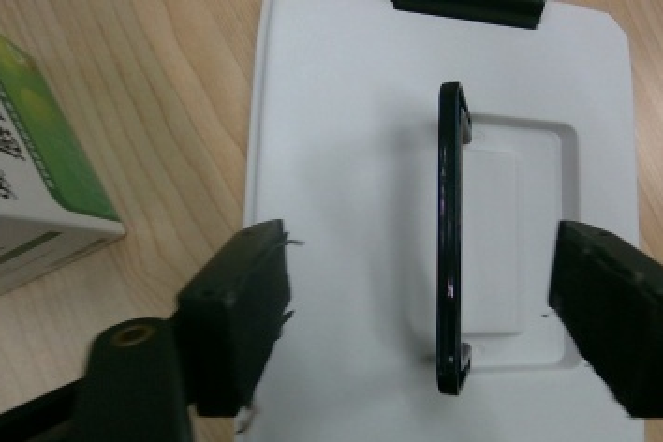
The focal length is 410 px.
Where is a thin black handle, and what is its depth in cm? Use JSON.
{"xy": [456, 115], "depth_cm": 13.6}
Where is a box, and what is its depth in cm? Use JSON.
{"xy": [55, 220], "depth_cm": 12.4}
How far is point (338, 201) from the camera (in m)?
0.163
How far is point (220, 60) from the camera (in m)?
0.186
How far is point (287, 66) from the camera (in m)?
0.165
